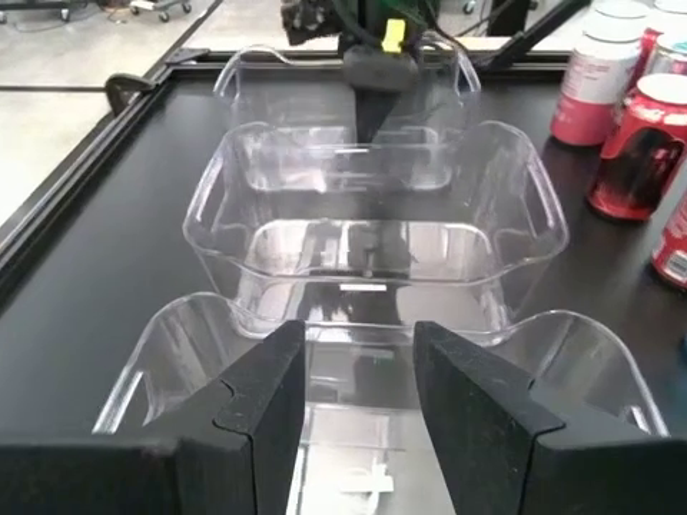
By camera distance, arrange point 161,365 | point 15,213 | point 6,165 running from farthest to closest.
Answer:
point 6,165, point 15,213, point 161,365

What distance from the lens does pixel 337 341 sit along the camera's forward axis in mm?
277

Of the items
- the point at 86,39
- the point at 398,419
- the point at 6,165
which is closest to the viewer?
the point at 398,419

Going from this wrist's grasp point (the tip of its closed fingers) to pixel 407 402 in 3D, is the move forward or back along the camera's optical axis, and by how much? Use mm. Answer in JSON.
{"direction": "forward", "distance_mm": 210}

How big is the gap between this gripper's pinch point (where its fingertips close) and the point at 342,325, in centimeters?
17.3

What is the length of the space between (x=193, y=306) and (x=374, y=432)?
0.14m

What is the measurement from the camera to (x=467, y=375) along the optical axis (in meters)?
0.08

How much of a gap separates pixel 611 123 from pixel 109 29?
411.4 centimetres

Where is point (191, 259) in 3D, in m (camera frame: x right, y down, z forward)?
(-0.146, 0.002, 0.438)

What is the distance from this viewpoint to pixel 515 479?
0.07 meters

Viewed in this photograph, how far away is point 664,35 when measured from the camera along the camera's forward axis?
0.45 m

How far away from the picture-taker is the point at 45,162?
226.3 centimetres

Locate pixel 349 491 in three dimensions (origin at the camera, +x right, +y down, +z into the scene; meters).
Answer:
(0.004, 0.141, 0.278)

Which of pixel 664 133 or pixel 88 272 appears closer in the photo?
pixel 664 133

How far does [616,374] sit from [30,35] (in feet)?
15.39

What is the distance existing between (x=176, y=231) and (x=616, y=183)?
1.399 feet

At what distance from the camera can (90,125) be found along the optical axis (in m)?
2.52

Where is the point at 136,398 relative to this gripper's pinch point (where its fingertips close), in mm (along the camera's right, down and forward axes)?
(-113, 53, 126)

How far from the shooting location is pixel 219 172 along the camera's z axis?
36.5 cm

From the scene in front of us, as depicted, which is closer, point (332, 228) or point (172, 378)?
point (172, 378)

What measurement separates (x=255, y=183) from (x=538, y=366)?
0.944 ft

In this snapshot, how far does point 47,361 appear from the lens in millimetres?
359

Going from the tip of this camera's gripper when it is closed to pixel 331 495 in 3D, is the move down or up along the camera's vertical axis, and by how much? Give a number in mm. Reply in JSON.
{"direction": "down", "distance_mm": 124}

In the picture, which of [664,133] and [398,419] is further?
[664,133]

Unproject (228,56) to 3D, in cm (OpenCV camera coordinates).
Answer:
(-19.2, -33.5, 76.6)

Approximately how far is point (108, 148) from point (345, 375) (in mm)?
453

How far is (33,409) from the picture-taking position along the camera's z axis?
32.7cm
